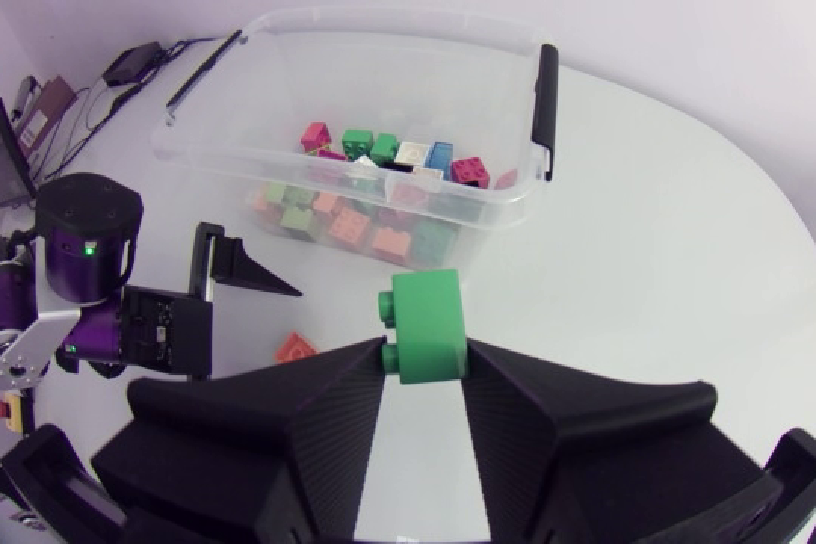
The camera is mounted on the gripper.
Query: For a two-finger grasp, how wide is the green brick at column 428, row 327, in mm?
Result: Best guess: 21 mm.
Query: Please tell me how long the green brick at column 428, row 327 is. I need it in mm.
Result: Roughly 33 mm at its longest.
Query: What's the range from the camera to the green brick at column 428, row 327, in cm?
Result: 10.0 cm from the camera.
